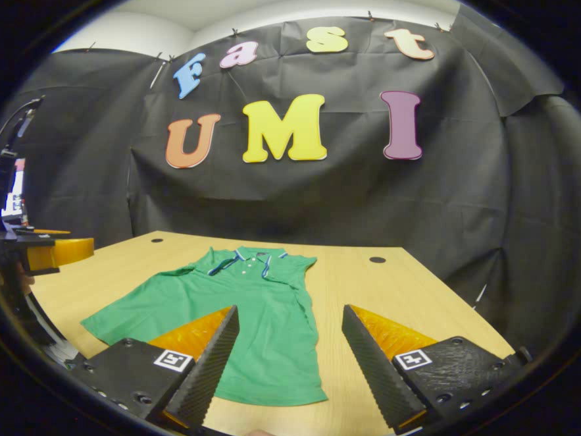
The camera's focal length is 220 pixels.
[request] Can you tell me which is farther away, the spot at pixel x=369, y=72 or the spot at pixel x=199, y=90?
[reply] the spot at pixel x=199, y=90
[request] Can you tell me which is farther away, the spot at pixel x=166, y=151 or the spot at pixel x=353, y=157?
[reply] the spot at pixel x=166, y=151
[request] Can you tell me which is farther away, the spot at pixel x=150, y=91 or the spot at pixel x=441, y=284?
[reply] the spot at pixel x=150, y=91
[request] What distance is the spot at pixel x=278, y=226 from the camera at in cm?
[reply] roughly 84.1 centimeters
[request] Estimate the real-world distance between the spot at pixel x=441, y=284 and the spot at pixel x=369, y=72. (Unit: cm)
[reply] roughly 86.9 centimeters
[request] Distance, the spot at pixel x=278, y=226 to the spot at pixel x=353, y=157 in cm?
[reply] roughly 41.6 centimeters
